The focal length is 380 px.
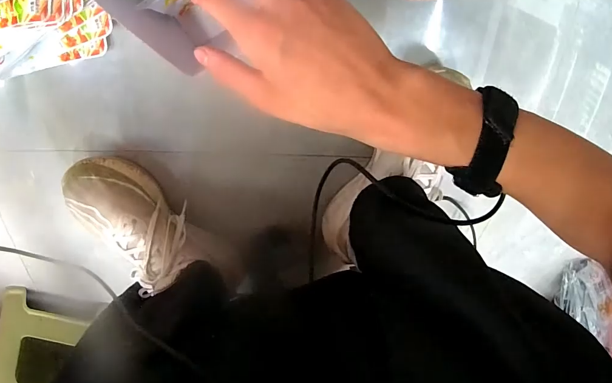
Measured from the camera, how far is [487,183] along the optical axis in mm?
210

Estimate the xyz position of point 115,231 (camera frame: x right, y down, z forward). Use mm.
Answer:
(-215, 48, 385)

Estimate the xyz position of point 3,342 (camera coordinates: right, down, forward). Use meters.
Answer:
(-0.514, 0.279, 0.454)

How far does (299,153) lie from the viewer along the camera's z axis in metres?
0.443

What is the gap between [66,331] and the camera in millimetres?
497

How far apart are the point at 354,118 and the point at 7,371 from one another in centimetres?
65.1

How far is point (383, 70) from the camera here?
20.8cm

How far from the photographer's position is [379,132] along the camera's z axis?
212 mm

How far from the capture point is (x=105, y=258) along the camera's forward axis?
20.10 inches

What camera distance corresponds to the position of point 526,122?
0.639ft

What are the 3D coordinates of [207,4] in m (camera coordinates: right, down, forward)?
(-0.058, -0.114, 0.203)

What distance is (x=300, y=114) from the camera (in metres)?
0.216

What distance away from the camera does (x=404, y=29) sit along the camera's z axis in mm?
361

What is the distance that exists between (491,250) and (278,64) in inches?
25.41
